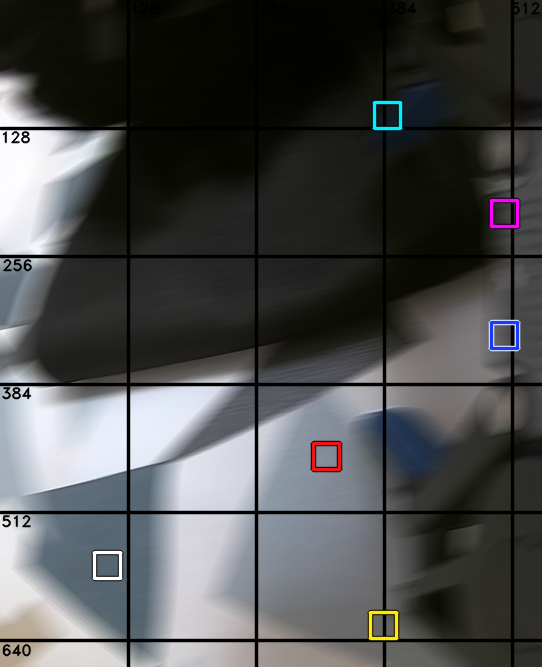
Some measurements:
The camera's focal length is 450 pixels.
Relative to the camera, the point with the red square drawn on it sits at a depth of 17.1 cm.
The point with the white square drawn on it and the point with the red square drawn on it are 14.0 cm apart.
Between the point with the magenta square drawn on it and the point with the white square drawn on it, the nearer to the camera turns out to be the point with the magenta square drawn on it.
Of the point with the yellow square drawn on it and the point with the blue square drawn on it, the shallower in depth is the point with the blue square drawn on it.
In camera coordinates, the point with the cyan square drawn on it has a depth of 11.2 cm.
